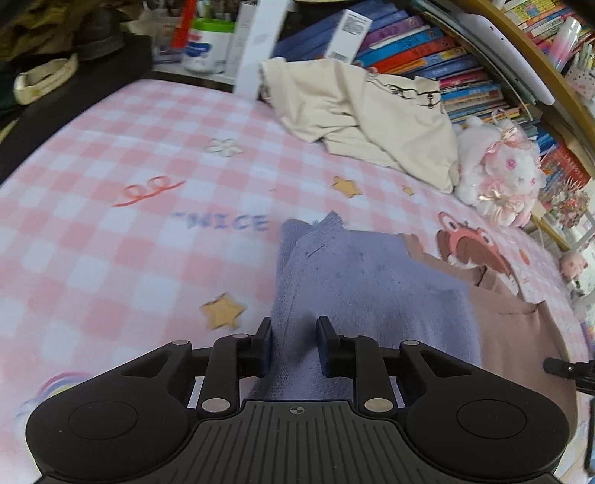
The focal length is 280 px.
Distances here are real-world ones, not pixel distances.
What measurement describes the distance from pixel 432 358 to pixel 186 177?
23.0 cm

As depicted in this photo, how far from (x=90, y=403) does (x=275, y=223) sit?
193 mm

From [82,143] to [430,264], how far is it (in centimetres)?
38.4

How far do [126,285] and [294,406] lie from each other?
14.4cm

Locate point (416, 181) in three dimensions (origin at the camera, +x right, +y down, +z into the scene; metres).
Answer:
(0.174, -0.111, 0.375)

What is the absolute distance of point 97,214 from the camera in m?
0.172

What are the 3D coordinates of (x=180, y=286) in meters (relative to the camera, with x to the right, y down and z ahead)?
(-0.075, 0.019, 0.166)

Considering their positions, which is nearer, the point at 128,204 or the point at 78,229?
the point at 78,229

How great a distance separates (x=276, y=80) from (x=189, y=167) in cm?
17.8

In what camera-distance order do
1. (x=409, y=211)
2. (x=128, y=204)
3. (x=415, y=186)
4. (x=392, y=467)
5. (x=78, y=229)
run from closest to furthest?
(x=392, y=467)
(x=78, y=229)
(x=128, y=204)
(x=409, y=211)
(x=415, y=186)

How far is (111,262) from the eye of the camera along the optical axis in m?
0.157

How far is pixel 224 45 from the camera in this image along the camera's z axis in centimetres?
35.4

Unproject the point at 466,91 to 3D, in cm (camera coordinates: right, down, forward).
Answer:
(30.6, -30.1, 37.0)

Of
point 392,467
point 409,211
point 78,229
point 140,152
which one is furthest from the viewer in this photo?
point 409,211

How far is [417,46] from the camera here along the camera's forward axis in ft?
1.099

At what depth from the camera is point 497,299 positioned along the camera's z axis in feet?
0.781

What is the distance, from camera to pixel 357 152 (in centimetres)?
34.4

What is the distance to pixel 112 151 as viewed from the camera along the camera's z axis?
8.48 inches

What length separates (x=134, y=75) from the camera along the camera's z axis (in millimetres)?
309

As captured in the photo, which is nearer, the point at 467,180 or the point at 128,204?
the point at 128,204

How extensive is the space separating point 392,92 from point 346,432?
0.444 meters

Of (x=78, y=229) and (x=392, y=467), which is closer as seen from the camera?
(x=392, y=467)

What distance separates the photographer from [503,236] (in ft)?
1.326
